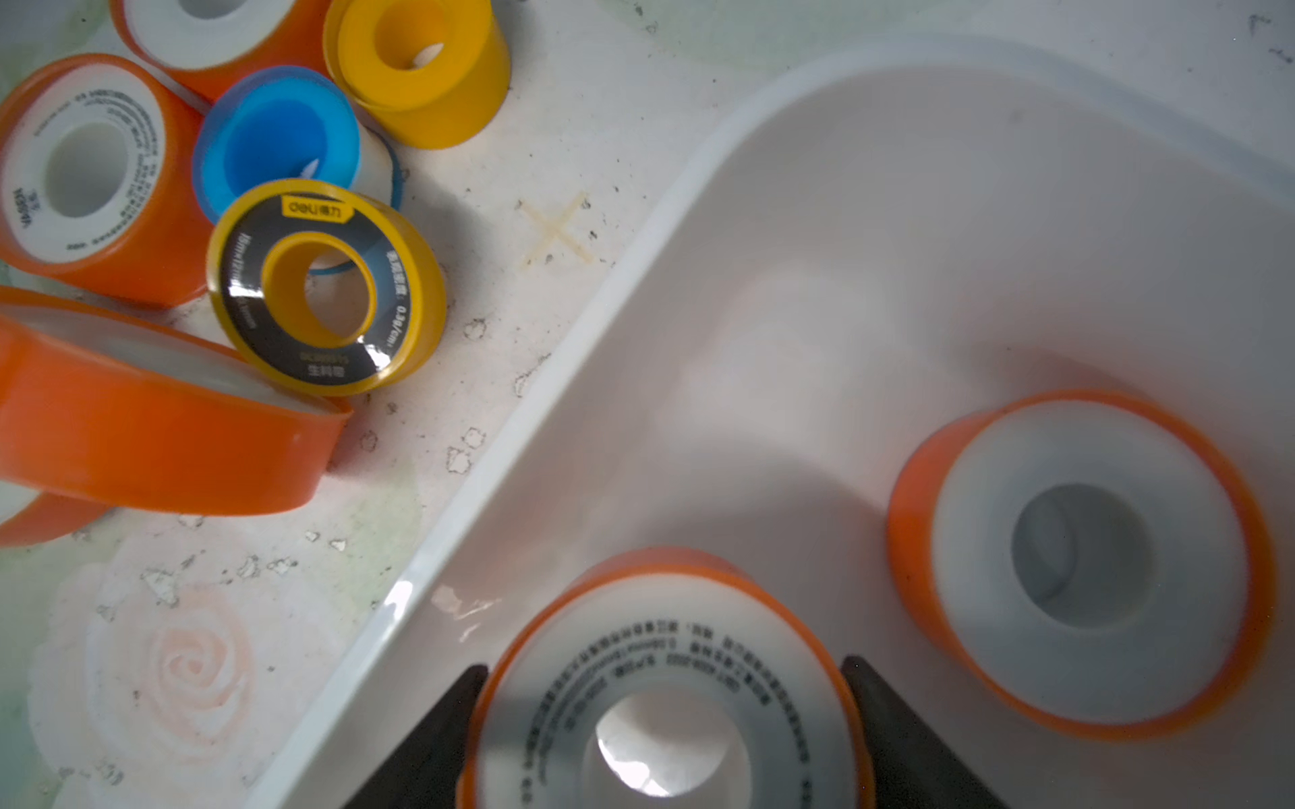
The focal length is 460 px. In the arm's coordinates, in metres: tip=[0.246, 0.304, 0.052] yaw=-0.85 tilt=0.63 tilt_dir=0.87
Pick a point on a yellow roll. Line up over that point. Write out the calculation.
Yellow roll: pixel (438, 102)
Spot straight below the gripper: (669, 630)
Gap right in the picture ≈ -0.075 m
Gap up in the picture ≈ 0.152 m
Picture right, in the arm's axes = (cos(yaw), sin(yaw)) = (cos(-0.85), sin(-0.85)) = (0.660, -0.751)
Picture up, in the arm's axes = (-sin(yaw), cos(yaw)) = (0.751, 0.660)
Move = gap right * picture right + gap up * picture up = -0.075 * (0.660, -0.751) + 0.152 * (0.751, 0.660) = (0.065, 0.157) m
Target = tip + move = (0.246, 0.304) + (0.065, 0.157) = (0.311, 0.461) m
Length of the move = sqrt(0.065^2 + 0.157^2) = 0.170 m
Already lined up (within 0.02 m)? 0.170 >= 0.02, so no
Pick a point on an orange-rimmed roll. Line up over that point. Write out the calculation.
Orange-rimmed roll: pixel (141, 419)
Spot straight below the gripper: (669, 630)
Gap right in the picture ≈ -0.102 m
Gap up in the picture ≈ 0.049 m
Picture right, in the arm's axes = (cos(yaw), sin(yaw)) = (cos(-0.85), sin(-0.85)) = (0.660, -0.751)
Picture up, in the arm's axes = (-sin(yaw), cos(yaw)) = (0.751, 0.660)
Move = gap right * picture right + gap up * picture up = -0.102 * (0.660, -0.751) + 0.049 * (0.751, 0.660) = (-0.031, 0.109) m
Target = tip + move = (0.246, 0.304) + (-0.031, 0.109) = (0.215, 0.413) m
Length of the move = sqrt((-0.031)^2 + 0.109^2) = 0.113 m
Already lined up (within 0.02 m)? 0.113 >= 0.02, so no
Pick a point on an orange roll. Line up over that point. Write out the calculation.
Orange roll: pixel (209, 43)
Spot straight below the gripper: (669, 630)
Gap right in the picture ≈ -0.148 m
Gap up in the picture ≈ 0.169 m
Picture right, in the arm's axes = (cos(yaw), sin(yaw)) = (cos(-0.85), sin(-0.85)) = (0.660, -0.751)
Picture up, in the arm's axes = (-sin(yaw), cos(yaw)) = (0.751, 0.660)
Move = gap right * picture right + gap up * picture up = -0.148 * (0.660, -0.751) + 0.169 * (0.751, 0.660) = (0.029, 0.223) m
Target = tip + move = (0.246, 0.304) + (0.029, 0.223) = (0.275, 0.527) m
Length of the move = sqrt(0.029^2 + 0.223^2) = 0.225 m
Already lined up (within 0.02 m)? 0.225 >= 0.02, so no
